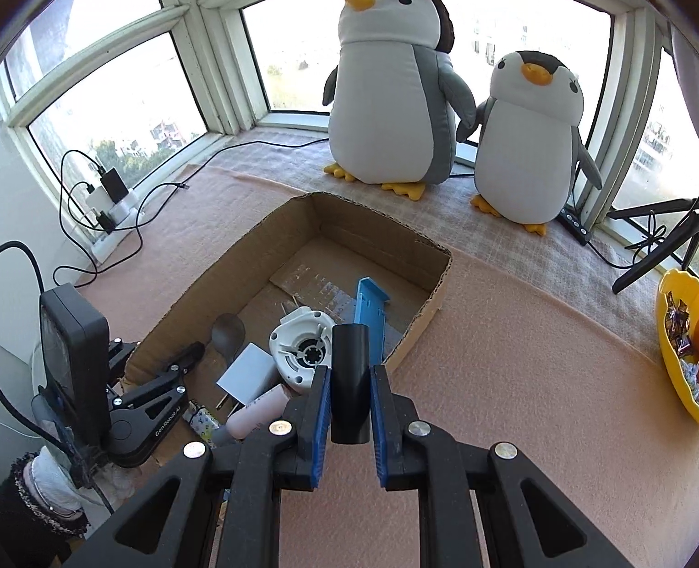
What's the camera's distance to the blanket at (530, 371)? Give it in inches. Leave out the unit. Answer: 8.0
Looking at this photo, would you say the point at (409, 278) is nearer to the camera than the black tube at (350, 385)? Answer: nope
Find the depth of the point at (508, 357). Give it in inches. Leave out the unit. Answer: 8.4
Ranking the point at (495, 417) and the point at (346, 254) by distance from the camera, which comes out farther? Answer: point at (346, 254)
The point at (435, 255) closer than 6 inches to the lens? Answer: nope
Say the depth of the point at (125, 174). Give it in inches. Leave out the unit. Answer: 17.0
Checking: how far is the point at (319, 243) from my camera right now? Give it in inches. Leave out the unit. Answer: 12.1
